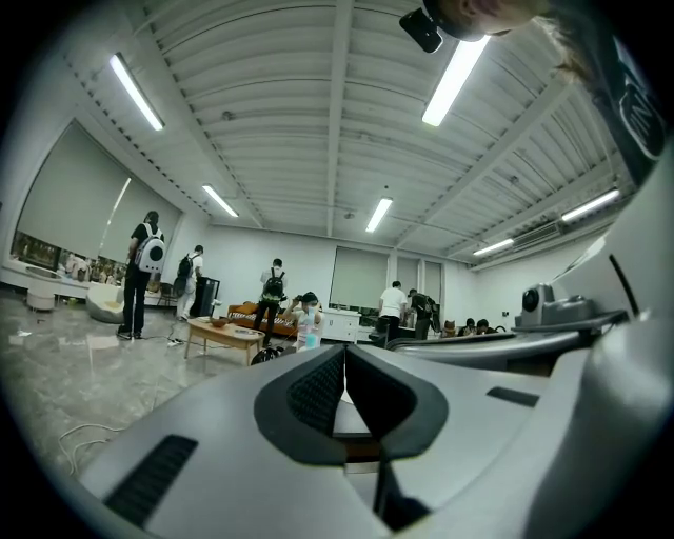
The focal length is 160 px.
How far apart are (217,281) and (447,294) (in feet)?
21.038

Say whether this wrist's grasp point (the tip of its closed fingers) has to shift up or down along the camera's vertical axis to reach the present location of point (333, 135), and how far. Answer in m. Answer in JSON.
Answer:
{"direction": "up", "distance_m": 1.547}

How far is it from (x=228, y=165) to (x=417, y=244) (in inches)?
188.92

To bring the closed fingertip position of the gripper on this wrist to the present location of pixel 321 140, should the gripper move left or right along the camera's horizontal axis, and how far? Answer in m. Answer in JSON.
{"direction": "left", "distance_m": 0.234}

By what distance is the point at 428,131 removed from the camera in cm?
132.5

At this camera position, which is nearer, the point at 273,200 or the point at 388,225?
the point at 273,200

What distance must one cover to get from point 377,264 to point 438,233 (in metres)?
1.815

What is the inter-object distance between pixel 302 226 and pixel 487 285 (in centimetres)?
581.5

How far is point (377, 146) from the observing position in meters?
1.698

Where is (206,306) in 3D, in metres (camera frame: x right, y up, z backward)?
(-3.266, -0.939, -3.203)

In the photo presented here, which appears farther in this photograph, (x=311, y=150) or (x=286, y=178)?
(x=286, y=178)

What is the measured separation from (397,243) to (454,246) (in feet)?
5.627

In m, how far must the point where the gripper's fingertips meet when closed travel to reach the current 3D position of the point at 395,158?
2.427

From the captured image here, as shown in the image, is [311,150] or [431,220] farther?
[431,220]

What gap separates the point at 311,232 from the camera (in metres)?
4.188

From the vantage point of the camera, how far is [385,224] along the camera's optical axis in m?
3.603

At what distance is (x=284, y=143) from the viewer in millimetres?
1753

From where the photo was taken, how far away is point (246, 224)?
404.4cm

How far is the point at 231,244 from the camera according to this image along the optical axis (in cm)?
398.3

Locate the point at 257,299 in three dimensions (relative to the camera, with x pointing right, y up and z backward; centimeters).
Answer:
(-212.9, -79.7, -382.9)

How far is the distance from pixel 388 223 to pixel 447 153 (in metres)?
2.065

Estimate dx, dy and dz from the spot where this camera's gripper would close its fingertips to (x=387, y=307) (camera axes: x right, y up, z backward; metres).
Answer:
(0.952, -0.737, -2.981)

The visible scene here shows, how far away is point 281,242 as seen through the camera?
4196 millimetres

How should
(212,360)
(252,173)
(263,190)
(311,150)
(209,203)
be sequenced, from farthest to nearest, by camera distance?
(209,203), (263,190), (252,173), (311,150), (212,360)

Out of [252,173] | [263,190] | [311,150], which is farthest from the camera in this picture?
[263,190]

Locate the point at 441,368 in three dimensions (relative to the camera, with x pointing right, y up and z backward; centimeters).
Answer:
(4.9, -4.8, -6.1)

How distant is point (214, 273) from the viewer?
3760mm
